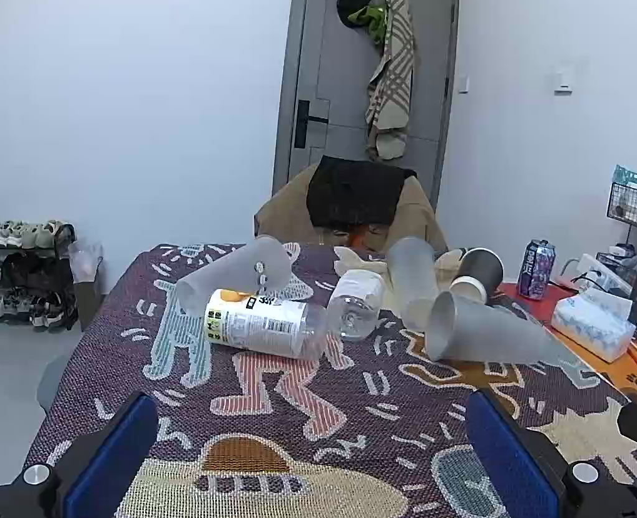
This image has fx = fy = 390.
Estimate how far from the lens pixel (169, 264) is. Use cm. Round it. 59 cm
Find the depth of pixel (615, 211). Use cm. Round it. 77 cm
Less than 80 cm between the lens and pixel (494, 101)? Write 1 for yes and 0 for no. 0
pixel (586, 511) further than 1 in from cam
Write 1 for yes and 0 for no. 1
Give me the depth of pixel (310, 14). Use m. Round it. 1.62 m
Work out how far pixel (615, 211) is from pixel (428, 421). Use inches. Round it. 33 in
